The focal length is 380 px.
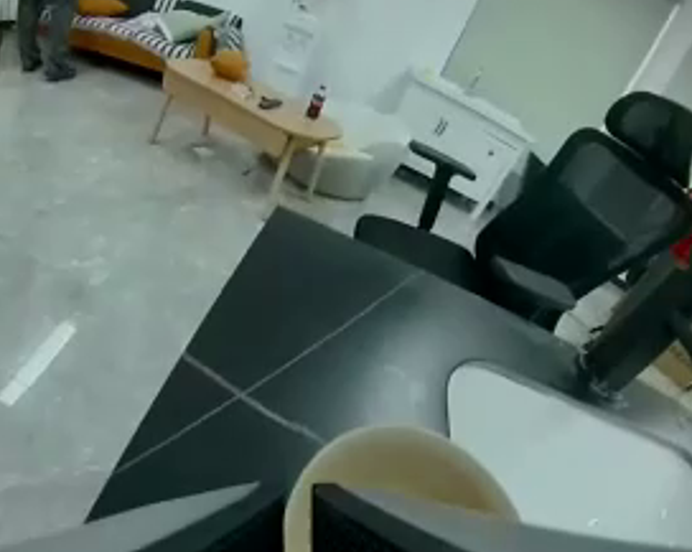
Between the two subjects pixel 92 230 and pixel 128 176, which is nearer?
pixel 92 230

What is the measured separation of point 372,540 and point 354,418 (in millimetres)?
162

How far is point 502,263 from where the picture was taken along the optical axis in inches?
28.87

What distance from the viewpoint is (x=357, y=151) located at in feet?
7.115

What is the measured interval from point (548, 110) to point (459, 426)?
11.650 ft

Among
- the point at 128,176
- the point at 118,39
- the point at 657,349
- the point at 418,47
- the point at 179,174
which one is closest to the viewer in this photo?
the point at 657,349

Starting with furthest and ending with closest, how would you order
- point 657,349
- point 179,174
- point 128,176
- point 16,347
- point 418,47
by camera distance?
1. point 418,47
2. point 179,174
3. point 128,176
4. point 16,347
5. point 657,349

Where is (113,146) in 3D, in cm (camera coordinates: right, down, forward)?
(-119.5, -69.4, 173.8)

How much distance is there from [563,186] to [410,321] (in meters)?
1.017

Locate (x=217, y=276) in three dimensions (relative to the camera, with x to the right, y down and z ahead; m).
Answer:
(-0.477, -0.002, 1.376)

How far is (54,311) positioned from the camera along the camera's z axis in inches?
37.97

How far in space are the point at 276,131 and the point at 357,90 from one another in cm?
175.8

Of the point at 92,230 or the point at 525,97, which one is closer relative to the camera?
the point at 92,230

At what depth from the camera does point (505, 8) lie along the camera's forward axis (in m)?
2.621

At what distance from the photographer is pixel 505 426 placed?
0.291m

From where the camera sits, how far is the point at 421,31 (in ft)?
8.978

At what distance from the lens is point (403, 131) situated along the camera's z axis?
2.380m

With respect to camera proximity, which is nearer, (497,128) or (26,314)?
(26,314)

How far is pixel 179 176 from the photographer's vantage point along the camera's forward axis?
1.759 m

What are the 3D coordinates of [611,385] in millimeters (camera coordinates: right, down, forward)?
(297, 117, 378)

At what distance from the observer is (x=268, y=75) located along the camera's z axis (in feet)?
8.881

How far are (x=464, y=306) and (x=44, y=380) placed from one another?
3.388 feet

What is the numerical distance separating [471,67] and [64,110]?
295.0cm
